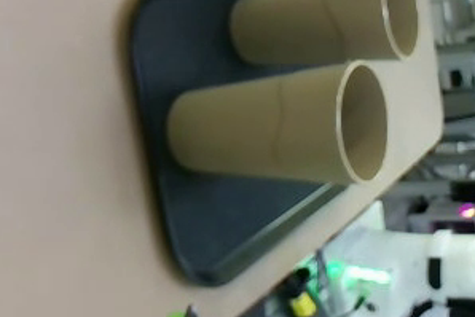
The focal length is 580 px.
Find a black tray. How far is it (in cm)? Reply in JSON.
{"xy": [225, 220], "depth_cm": 50.7}
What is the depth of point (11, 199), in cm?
32.4
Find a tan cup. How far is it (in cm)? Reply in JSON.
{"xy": [310, 125], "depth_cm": 37.1}
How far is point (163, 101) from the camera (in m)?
0.448
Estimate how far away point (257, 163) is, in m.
0.407
